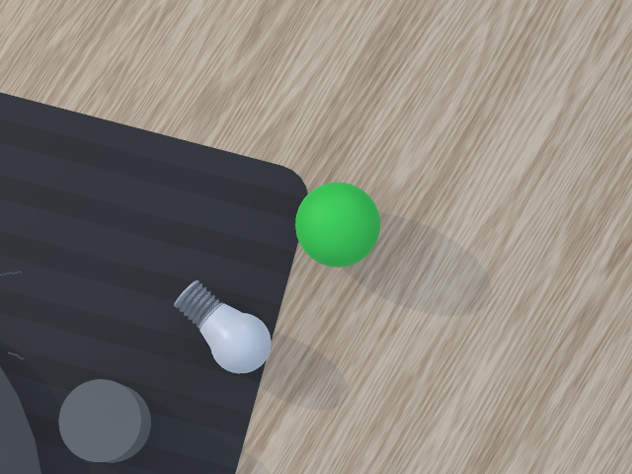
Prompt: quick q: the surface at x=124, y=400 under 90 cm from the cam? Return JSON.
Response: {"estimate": true}

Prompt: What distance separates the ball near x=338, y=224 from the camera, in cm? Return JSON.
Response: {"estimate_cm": 61.2}

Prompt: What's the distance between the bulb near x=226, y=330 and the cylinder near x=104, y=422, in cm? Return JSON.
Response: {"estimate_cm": 6.9}

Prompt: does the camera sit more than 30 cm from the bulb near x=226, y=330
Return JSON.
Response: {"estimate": true}

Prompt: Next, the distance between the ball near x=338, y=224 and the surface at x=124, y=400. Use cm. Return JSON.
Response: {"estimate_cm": 12.4}

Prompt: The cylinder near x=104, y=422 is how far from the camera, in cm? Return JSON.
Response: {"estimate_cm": 60.0}

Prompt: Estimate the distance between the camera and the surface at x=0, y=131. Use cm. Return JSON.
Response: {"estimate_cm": 66.0}

